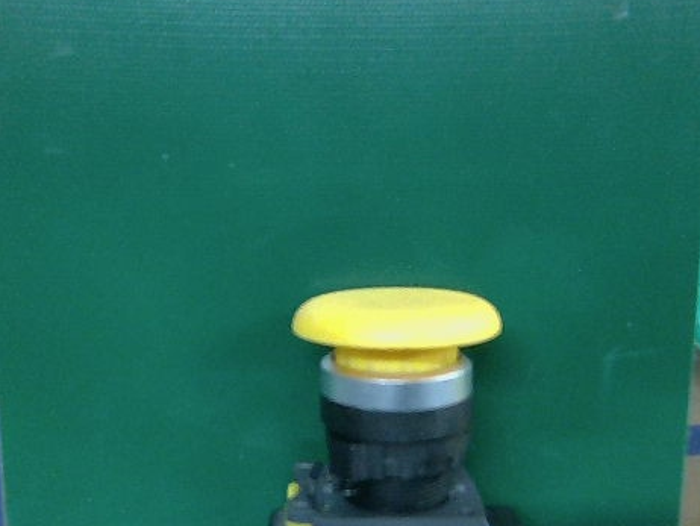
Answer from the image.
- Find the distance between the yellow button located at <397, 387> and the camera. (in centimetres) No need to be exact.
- Estimated at 13 centimetres.
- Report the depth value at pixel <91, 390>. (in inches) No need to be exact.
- Maybe 6 inches.
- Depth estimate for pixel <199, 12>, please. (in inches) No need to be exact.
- It's 6 inches away.
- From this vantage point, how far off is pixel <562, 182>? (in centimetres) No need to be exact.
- Estimated at 14 centimetres.
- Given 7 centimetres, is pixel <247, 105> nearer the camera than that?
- No
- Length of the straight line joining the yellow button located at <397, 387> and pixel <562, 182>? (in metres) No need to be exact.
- 0.05 metres
